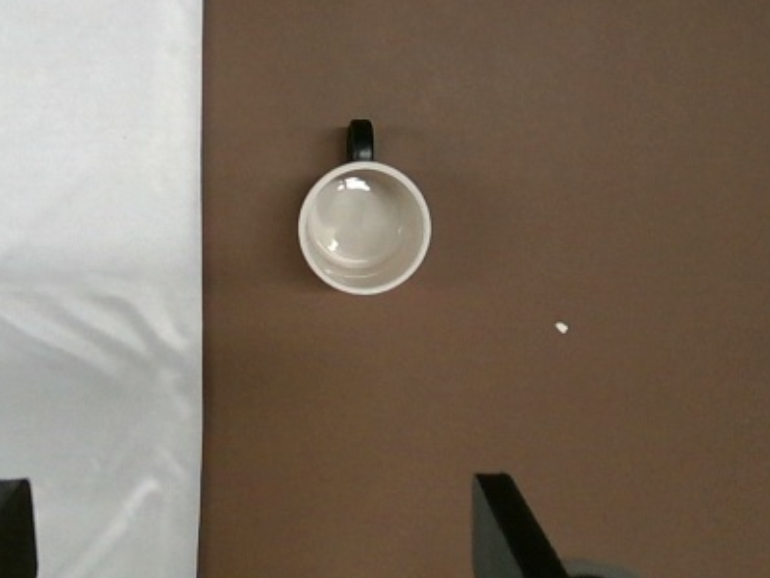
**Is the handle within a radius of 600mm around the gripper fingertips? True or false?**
true

